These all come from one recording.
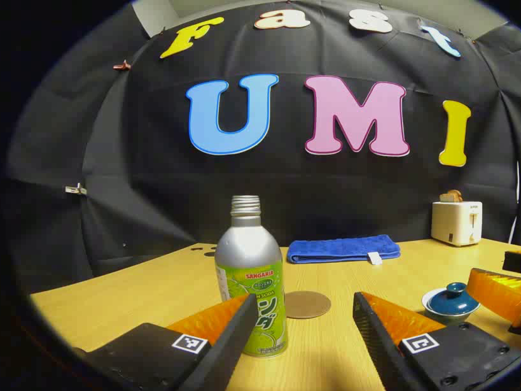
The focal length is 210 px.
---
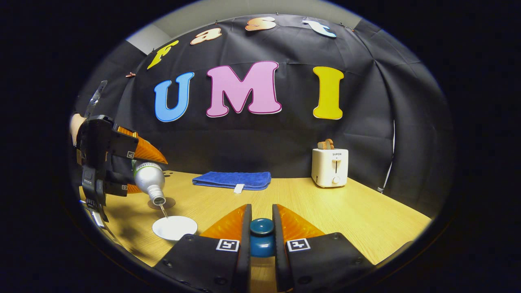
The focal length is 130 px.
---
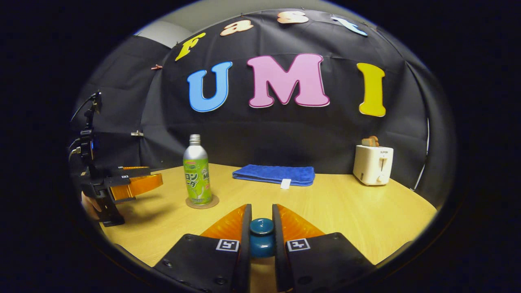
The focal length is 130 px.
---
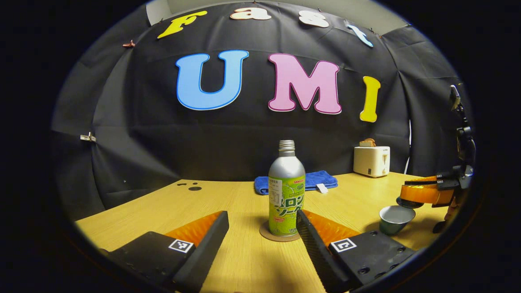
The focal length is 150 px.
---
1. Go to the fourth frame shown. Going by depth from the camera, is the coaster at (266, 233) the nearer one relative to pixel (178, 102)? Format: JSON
{"result": true}
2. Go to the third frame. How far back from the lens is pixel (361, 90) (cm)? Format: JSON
{"result_cm": 41.8}
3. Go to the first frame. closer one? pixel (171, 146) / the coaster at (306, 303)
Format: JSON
{"result": "coaster at (306, 303)"}
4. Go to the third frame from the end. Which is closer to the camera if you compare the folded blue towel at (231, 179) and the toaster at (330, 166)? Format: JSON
{"result": "toaster"}
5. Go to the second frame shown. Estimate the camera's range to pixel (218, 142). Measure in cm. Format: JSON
{"result_cm": 67.9}
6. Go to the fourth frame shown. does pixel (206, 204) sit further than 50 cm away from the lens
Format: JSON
{"result": false}
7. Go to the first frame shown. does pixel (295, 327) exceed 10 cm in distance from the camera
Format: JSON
{"result": true}
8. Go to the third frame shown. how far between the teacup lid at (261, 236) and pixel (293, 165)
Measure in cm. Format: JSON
{"result_cm": 61.3}
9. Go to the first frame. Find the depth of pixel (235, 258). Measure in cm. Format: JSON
{"result_cm": 16.4}
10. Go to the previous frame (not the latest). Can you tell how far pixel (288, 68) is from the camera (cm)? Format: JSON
{"result_cm": 51.3}
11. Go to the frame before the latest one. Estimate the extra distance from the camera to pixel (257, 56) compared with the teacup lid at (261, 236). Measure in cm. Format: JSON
{"result_cm": 44.5}
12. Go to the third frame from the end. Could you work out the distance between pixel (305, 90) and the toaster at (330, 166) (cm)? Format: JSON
{"result_cm": 42.0}
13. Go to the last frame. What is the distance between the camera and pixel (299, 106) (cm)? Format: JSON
{"result_cm": 58.4}
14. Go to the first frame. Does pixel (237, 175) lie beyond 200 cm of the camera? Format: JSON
{"result": false}
